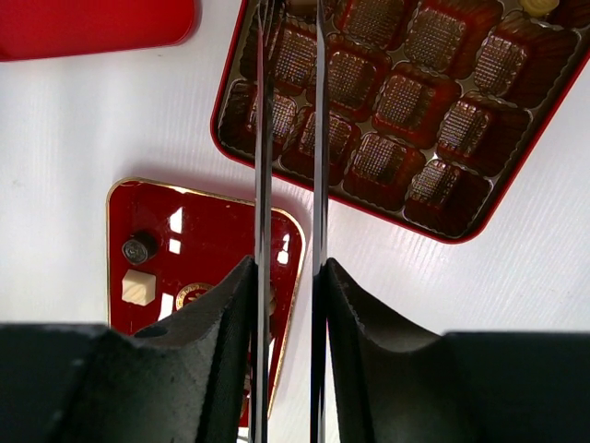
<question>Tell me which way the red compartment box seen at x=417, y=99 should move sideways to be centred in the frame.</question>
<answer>left</answer>
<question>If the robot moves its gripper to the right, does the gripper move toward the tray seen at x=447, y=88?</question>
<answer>yes</answer>
